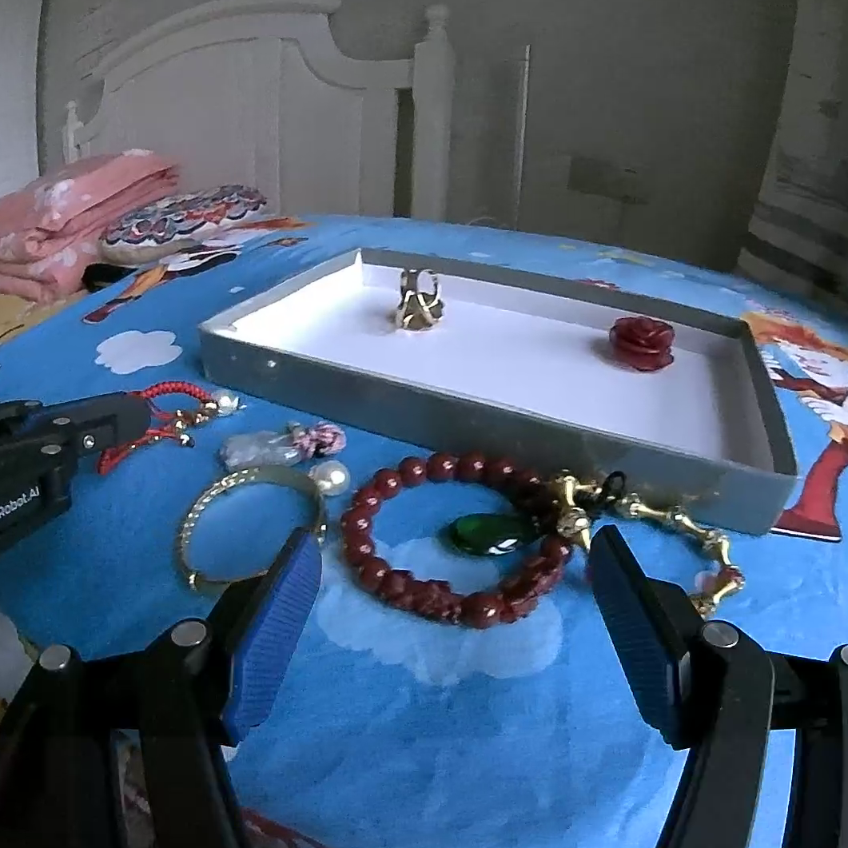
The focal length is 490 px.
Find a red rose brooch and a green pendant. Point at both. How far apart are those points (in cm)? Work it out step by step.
Red rose brooch: at (640, 339), depth ≈ 27.5 cm
Green pendant: at (475, 534), depth ≈ 16.8 cm
Difference in the image plane ≈ 13.3 cm
Depth difference = 27.5 - 16.8 = 10.7 cm
Total distance = √(difference in the image plane² + depth difference²) = √(13.3² + 10.7²) = 17.1 cm
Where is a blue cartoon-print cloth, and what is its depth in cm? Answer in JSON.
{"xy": [489, 775], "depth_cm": 10.2}
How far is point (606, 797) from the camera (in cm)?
9.5
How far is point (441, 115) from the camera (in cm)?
90.8
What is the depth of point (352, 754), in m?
0.105
